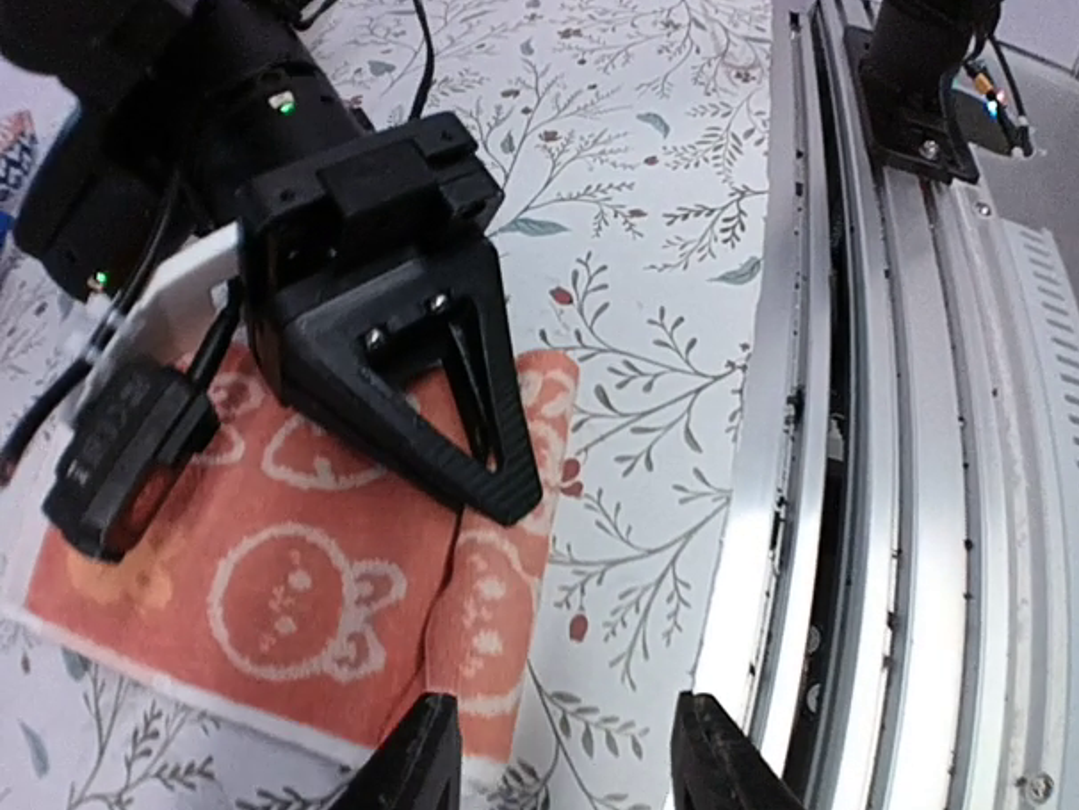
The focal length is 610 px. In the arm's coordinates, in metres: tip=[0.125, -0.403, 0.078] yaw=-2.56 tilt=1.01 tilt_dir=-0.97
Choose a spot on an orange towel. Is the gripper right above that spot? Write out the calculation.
Orange towel: at (298, 586)
Going straight down, the gripper lands at: (573, 734)
Gap right in the picture ≈ -0.082 m
Gap up in the picture ≈ 0.039 m
Picture right, in the arm's axes = (cos(yaw), sin(yaw)) = (cos(-2.56), sin(-2.56)) = (-0.836, -0.549)
Picture up, in the arm's axes = (-sin(yaw), cos(yaw)) = (0.549, -0.836)
Move = gap right × picture right + gap up × picture up = -0.082 × (-0.836, -0.549) + 0.039 × (0.549, -0.836) = (0.090, 0.012) m
Target = tip + move = (0.125, -0.403) + (0.090, 0.012) = (0.215, -0.391) m
Distance to move = √(0.090² + 0.012²) = 0.091 m
Lined up (within 0.02 m)? 0.091 ≥ 0.02, so no
